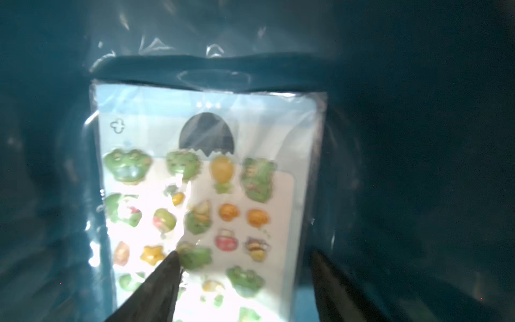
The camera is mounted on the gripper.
- How far laterally do the gripper fingers have to travel to be aligned with the frog sticker sheet near (x=209, y=181) in cm? Reply in plain English.
- It's 2.0 centimetres to the left.
- How far forward, along the gripper's axis, is the frog sticker sheet near (x=209, y=181) from the tips of the jaws in cm? Reply in plain English.
- 1.3 centimetres or so.
- Measure how far the frog sticker sheet near (x=209, y=181) sits above or below the gripper's centerline in the wrist view. In cm, please. Reply in plain English.
- 3.8 centimetres up in the tool frame.
